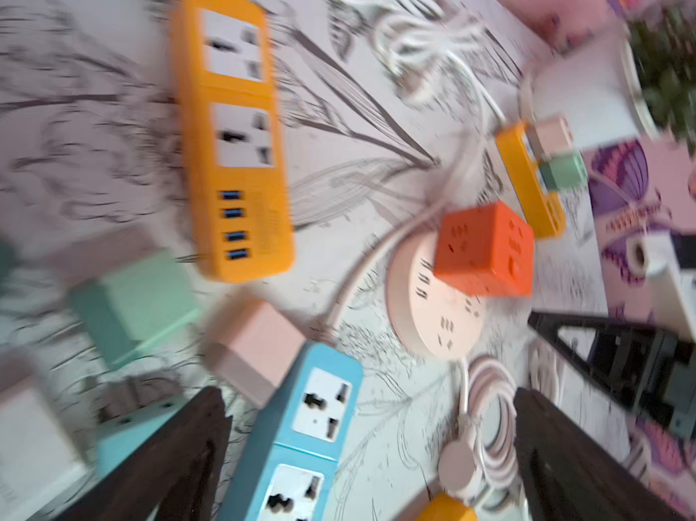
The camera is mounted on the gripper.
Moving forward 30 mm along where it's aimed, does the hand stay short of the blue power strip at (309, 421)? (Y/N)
Y.
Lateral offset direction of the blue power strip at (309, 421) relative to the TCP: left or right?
Left.
